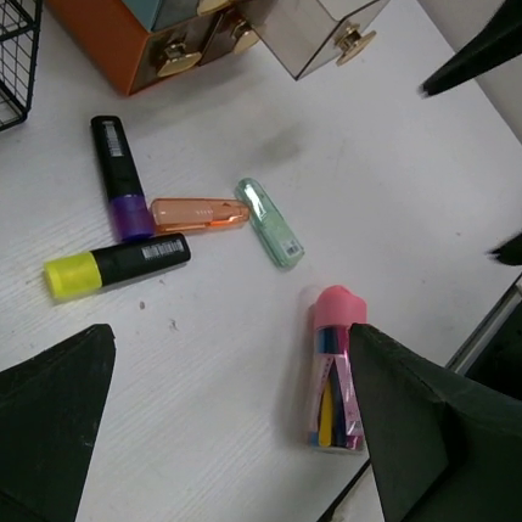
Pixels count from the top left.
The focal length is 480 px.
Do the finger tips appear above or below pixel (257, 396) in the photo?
above

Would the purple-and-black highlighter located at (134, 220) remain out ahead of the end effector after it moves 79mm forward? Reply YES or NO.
YES

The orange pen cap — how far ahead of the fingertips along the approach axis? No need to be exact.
191mm

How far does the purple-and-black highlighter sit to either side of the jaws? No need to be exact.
left: 76mm

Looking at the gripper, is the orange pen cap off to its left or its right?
left

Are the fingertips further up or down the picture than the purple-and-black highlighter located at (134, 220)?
down

